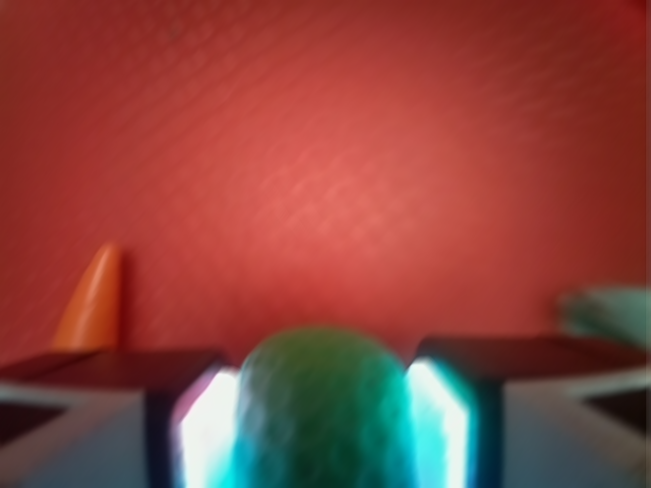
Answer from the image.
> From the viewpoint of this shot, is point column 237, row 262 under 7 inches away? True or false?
true
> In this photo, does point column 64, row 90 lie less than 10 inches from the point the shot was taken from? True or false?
true
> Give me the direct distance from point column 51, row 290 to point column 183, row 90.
about 3.8 inches
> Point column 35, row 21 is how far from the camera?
about 5.2 inches
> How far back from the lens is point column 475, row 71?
about 5.0 inches
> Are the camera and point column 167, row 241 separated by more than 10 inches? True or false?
false
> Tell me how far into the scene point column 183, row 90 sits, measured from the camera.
about 5.1 inches
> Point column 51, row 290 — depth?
about 5.2 inches
